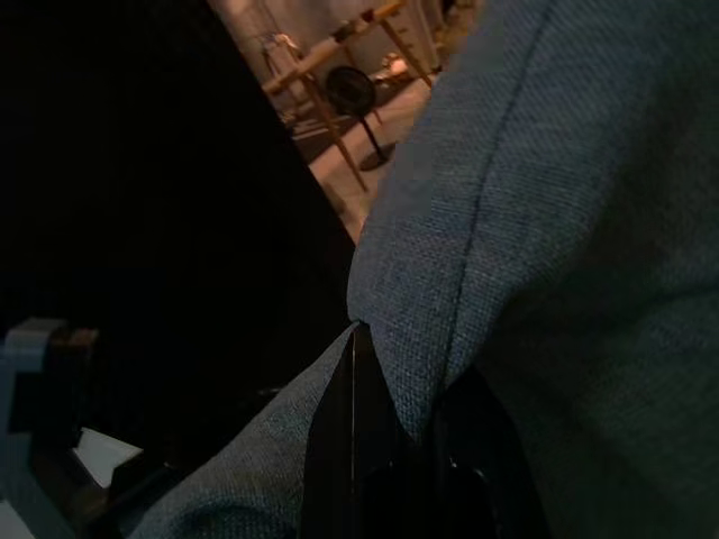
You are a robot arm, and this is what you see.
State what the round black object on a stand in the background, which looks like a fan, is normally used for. It is normally used to blow air around a room to keep people cool.
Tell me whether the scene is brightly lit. No, the scene is mostly dark.
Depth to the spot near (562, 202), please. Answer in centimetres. roughly 6.6 centimeters
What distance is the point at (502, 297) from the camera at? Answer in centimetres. roughly 6.9 centimeters
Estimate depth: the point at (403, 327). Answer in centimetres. roughly 7.4 centimeters
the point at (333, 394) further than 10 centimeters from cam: no
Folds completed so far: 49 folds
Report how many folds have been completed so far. So far, 49 folds have been completed.
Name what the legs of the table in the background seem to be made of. Wood
